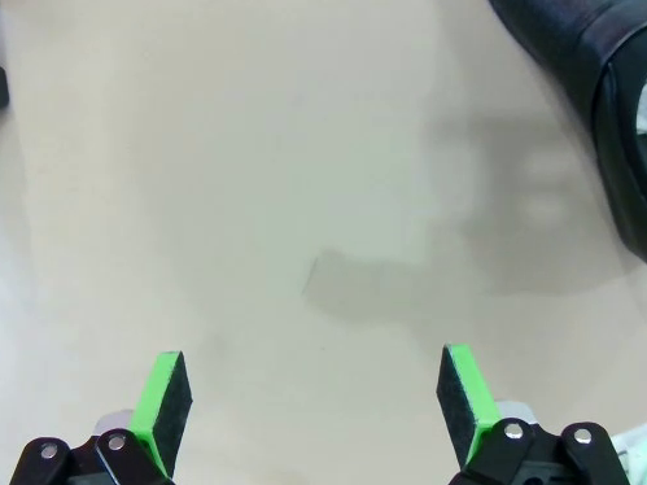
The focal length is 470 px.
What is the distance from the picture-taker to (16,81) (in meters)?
0.336

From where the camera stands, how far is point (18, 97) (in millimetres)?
337

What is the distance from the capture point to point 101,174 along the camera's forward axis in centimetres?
32.6

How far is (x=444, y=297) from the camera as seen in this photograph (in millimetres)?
286

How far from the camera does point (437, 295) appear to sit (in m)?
0.286

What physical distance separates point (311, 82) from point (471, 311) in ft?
0.576

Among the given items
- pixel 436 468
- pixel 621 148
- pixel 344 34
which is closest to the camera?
pixel 621 148

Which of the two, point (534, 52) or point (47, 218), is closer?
point (534, 52)

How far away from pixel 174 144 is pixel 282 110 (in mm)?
81

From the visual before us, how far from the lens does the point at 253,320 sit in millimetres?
314

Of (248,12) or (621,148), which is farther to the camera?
(248,12)

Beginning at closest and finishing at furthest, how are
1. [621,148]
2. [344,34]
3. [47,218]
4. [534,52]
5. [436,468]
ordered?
[621,148] → [534,52] → [344,34] → [436,468] → [47,218]

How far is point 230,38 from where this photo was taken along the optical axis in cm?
29.2

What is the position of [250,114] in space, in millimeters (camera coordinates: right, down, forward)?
(-47, -83, 296)

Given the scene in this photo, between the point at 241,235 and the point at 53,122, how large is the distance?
0.625 feet

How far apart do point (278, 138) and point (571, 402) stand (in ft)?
0.865

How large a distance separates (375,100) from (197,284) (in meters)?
0.172

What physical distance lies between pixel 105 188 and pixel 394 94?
220mm

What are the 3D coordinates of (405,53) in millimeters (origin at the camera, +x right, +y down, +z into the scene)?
(51, -116, 271)

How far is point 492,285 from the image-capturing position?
0.278 m

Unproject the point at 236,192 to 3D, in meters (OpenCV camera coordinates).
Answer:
(-0.057, -0.033, 0.305)

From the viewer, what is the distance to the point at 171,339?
1.083 ft
